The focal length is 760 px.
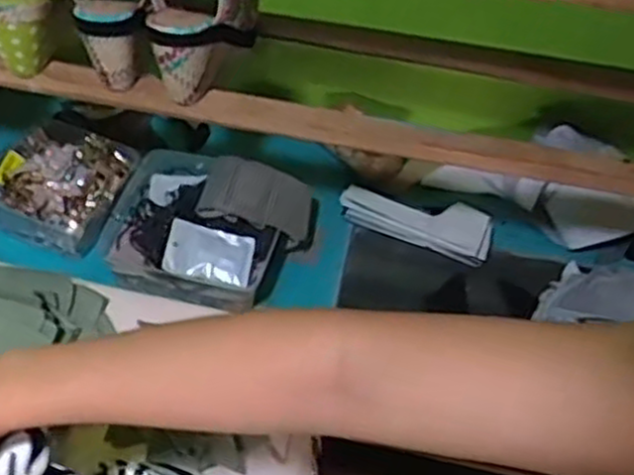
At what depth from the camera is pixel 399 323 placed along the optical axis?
1.268 ft

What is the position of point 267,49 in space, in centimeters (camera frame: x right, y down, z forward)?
(-6.7, -25.5, 103.1)

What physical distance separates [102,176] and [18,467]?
1.782ft

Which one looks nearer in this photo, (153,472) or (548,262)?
(153,472)

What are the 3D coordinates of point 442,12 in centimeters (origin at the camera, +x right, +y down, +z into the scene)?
(13.6, -24.4, 83.7)

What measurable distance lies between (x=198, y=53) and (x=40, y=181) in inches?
12.77

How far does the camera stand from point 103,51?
72.6 cm

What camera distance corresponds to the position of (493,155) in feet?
2.455

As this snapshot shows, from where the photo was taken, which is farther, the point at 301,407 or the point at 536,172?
the point at 536,172

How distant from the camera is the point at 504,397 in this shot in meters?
0.331

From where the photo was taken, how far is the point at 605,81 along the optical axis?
898mm

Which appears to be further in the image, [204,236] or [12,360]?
[204,236]

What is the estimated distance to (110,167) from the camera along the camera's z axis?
3.128ft

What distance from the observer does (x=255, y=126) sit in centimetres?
77.8

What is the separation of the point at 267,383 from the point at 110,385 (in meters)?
0.088

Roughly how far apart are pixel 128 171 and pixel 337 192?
10.89 inches

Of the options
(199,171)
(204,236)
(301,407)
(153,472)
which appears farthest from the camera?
(199,171)

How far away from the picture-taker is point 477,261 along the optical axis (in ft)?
3.218

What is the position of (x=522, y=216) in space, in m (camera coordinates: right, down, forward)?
(0.286, -0.029, 1.082)

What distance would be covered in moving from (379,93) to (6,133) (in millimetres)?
540

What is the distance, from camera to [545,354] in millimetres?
335

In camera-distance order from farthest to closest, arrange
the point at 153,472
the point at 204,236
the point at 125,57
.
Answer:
the point at 204,236 → the point at 125,57 → the point at 153,472

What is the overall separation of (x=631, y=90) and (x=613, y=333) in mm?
651
